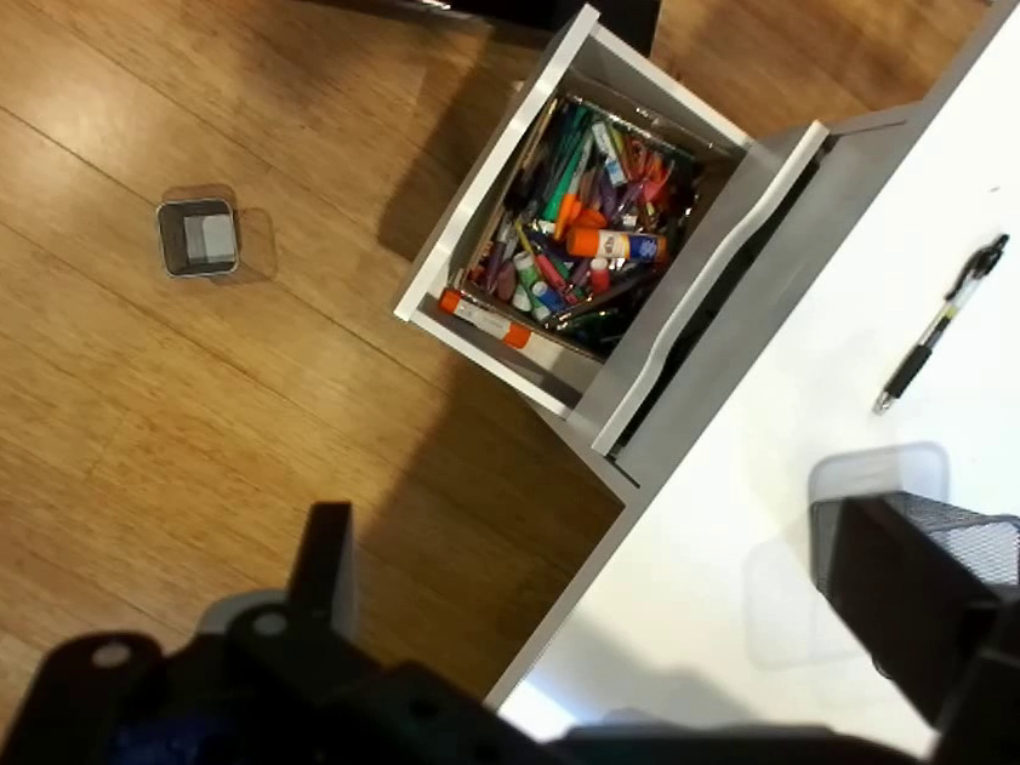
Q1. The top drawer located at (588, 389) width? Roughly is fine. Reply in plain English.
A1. The real width of the top drawer located at (588, 389) is roughly 25cm.

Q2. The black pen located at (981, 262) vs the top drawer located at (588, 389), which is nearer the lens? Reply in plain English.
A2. From the camera's viewpoint, the closer of the black pen located at (981, 262) and the top drawer located at (588, 389) is the black pen.

